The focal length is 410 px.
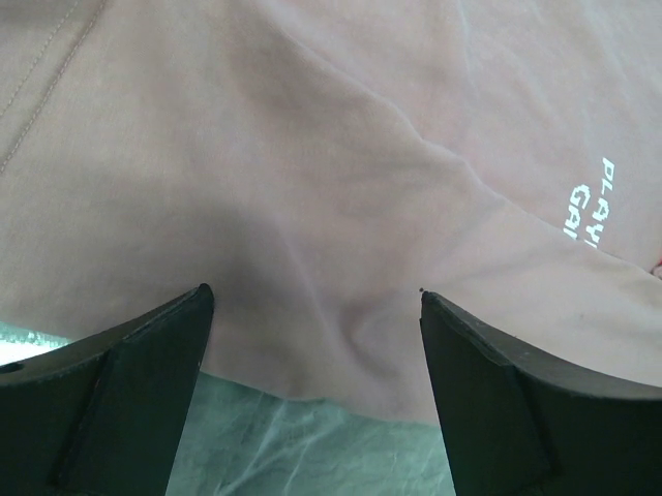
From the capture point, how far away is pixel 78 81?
0.432ft

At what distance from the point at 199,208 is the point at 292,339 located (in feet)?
0.215

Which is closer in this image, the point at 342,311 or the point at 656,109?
the point at 342,311

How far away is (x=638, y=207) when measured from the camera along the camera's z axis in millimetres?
270

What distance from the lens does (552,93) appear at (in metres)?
0.229

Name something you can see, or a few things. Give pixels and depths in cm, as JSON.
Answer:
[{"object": "pink cloth", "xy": [310, 155], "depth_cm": 17.0}]

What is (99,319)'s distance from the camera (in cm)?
13.6

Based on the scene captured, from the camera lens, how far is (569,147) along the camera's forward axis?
0.777 feet

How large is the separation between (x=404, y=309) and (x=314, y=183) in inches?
2.91

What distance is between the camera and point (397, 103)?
0.185m

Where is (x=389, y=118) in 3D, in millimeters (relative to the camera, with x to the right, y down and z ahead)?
(26, -58, 176)

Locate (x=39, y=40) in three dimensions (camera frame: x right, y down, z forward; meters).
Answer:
(-0.091, -0.066, 0.127)

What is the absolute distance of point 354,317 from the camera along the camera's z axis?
0.183 meters

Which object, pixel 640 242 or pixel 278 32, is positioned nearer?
pixel 278 32

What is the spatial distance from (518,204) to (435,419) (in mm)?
124

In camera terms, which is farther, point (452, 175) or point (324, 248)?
point (452, 175)

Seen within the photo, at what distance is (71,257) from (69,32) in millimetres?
73

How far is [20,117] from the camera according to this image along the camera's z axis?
12.5cm
